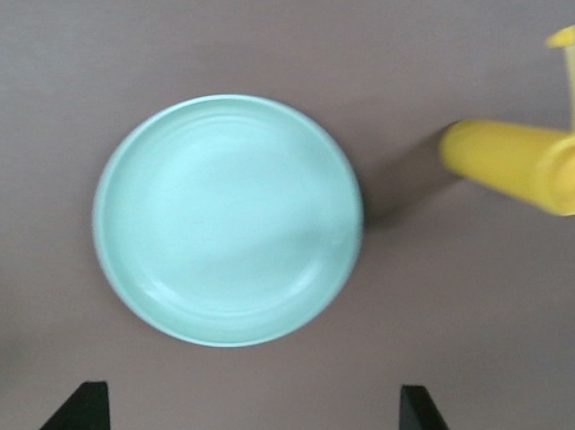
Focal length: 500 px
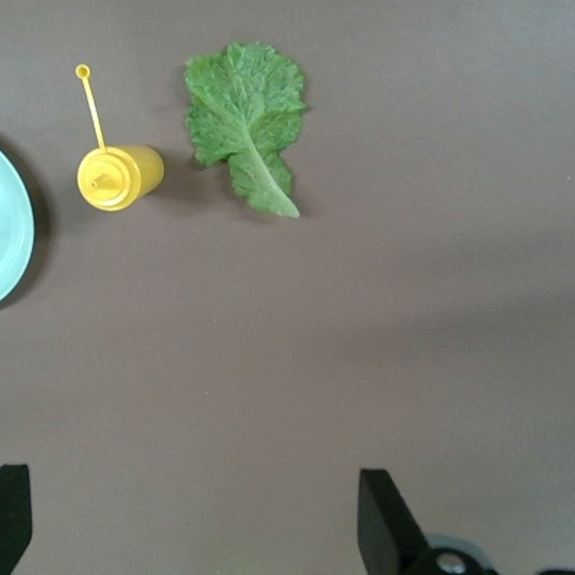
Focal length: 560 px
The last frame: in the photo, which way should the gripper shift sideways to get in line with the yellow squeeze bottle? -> left
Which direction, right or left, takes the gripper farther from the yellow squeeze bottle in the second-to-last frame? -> left
